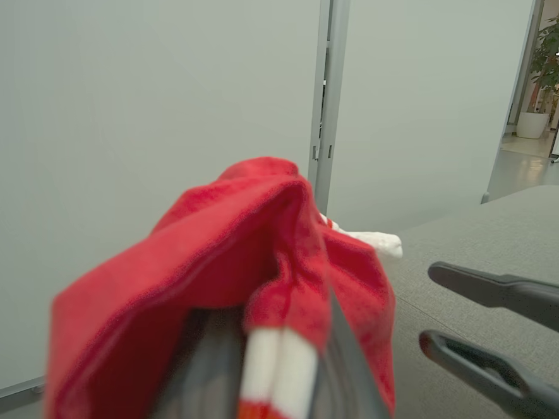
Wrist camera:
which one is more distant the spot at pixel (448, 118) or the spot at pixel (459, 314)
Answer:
spot at pixel (448, 118)
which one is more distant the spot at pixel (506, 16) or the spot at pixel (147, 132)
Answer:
spot at pixel (506, 16)
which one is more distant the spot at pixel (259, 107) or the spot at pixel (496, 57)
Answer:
spot at pixel (496, 57)
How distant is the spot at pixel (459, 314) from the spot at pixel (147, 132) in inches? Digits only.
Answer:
22.9
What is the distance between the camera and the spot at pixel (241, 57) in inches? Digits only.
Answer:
23.5
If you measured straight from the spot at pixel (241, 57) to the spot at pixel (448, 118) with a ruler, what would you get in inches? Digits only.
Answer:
31.9
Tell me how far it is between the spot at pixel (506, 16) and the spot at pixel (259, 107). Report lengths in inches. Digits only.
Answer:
41.0
